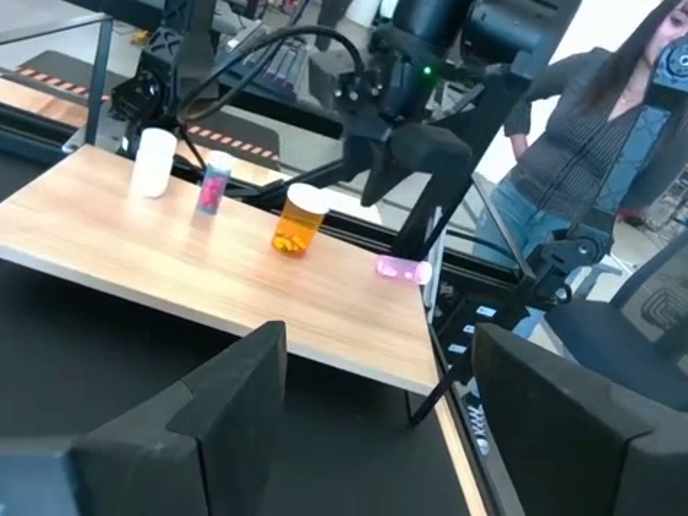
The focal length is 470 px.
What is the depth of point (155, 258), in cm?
39.3
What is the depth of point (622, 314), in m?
1.869
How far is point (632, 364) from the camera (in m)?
1.556
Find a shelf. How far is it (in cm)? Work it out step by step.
Pixel: (207, 263)
Edge pixels: (15, 192), (425, 326)
Size in the image = √((425 − 15)² + (326 − 192)²) = 431 px
True size ≈ 38.5 cm
Depth = focal length × true size ÷ size in the image = 470 × 38.5 ÷ 431 = 42.0 cm
